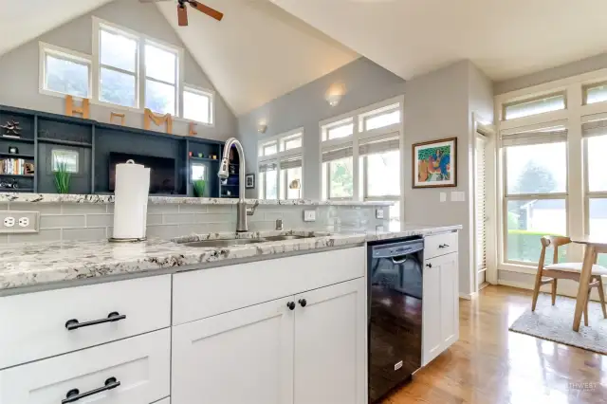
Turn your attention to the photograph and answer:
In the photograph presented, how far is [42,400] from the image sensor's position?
25.1 inches

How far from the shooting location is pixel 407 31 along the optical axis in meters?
3.25

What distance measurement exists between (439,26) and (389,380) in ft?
10.7

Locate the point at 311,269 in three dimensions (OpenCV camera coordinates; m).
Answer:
(0.03, 0.27, 1.20)

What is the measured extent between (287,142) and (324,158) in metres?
1.19

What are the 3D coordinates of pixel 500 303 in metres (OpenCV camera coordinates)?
(2.17, 1.12, 3.33)

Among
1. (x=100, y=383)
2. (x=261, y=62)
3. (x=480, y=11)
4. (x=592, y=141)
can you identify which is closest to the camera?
(x=100, y=383)

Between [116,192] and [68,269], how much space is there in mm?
611

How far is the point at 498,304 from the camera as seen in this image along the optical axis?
3295 millimetres

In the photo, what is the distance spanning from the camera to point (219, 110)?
7.49 metres

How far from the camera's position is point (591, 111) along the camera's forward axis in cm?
346

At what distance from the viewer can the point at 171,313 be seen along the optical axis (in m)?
0.81

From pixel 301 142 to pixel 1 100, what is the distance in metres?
5.01

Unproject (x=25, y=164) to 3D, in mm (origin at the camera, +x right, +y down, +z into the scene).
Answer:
(-4607, -620, 4996)

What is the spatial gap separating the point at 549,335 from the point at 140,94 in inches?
297

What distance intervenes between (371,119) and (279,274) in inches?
165

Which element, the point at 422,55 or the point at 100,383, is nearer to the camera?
the point at 100,383

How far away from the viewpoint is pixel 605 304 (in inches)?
118

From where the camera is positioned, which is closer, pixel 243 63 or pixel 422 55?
pixel 422 55

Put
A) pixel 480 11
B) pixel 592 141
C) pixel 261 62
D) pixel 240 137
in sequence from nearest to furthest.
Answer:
1. pixel 480 11
2. pixel 592 141
3. pixel 261 62
4. pixel 240 137

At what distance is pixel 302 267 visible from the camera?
1163 millimetres

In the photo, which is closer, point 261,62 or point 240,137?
point 261,62

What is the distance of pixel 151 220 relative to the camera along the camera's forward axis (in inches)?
54.4
